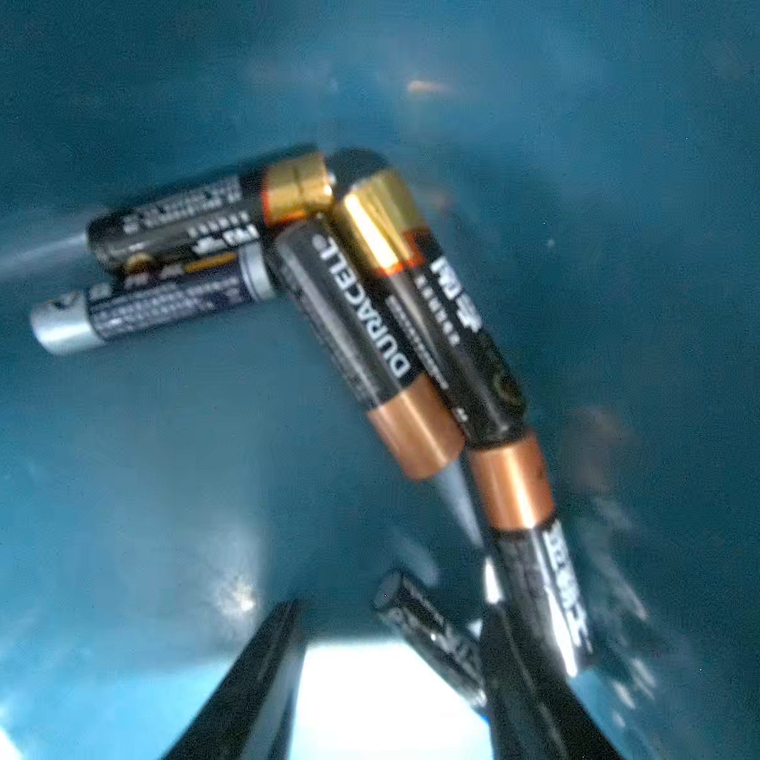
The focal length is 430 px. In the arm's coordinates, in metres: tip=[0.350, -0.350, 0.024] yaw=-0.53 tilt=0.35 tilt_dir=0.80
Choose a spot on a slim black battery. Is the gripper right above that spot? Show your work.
Slim black battery: at (424, 624)
Going straight down, the gripper lands at: (404, 621)
Error right in the image: about 0.004 m
Error up in the image: about 0.001 m
Image right, in the arm's axes = (cos(yaw), sin(yaw)) = (cos(-0.53), sin(-0.53)) = (0.863, -0.506)
Image up, in the arm's axes = (-sin(yaw), cos(yaw)) = (0.506, 0.863)
Move = error right * image right + error up * image up = 0.004 * (0.863, -0.506) + 0.001 * (0.506, 0.863) = (0.004, -0.001) m
New position = tip + move = (0.350, -0.350) + (0.004, -0.001) = (0.354, -0.351) m
Length of the move = sqrt(0.004^2 + (-0.001)^2) = 0.004 m
Lined up (within 0.02 m)? 0.004 < 0.02, so yes
